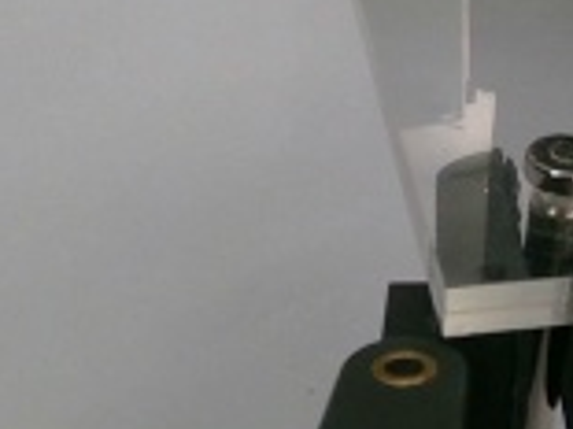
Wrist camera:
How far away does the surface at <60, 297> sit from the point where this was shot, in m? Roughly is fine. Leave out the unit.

0.15

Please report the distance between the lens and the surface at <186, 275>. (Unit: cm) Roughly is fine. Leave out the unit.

15

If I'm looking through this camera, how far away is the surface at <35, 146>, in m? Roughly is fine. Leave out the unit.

0.18

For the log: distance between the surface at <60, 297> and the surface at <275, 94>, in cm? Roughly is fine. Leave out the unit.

6

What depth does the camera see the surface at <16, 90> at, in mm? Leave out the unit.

186

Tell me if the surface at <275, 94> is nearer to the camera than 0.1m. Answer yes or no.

No.

